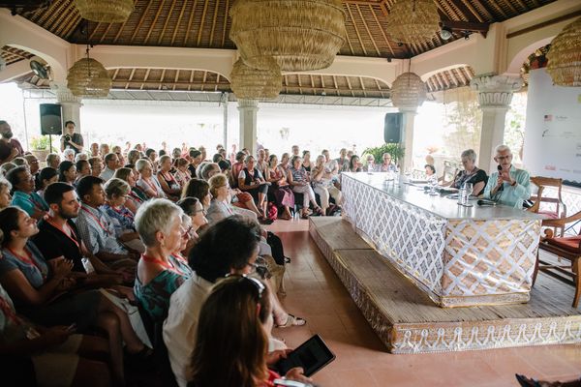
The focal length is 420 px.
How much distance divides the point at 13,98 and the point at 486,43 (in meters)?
24.5

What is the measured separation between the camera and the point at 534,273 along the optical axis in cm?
435

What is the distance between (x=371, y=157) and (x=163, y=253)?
832cm

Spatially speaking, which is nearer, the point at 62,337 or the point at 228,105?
the point at 62,337

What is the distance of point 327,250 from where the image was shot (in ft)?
19.4

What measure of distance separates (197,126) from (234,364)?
61.2 ft

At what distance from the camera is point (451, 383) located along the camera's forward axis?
3.14m

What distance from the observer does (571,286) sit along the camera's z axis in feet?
14.8

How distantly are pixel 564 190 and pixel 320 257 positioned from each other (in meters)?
5.20

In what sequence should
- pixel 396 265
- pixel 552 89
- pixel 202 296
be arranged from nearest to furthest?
pixel 202 296, pixel 396 265, pixel 552 89

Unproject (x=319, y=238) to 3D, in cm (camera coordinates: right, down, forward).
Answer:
(45, 70, 660)

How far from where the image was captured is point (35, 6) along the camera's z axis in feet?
22.0

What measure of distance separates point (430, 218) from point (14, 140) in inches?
280

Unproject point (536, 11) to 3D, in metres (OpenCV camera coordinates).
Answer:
(4.08, -3.02, 7.00)

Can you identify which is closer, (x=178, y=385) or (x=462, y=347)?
(x=178, y=385)

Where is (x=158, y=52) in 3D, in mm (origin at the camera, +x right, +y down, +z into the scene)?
(-3392, -3615, 10852)

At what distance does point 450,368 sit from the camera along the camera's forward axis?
336cm

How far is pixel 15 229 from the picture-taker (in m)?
2.61

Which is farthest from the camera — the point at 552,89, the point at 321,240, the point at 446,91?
the point at 446,91

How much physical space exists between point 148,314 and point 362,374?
1.73m

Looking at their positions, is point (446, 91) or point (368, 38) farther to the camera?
point (446, 91)

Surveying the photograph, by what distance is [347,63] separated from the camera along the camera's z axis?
1145 centimetres

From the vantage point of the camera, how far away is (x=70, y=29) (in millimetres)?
10008
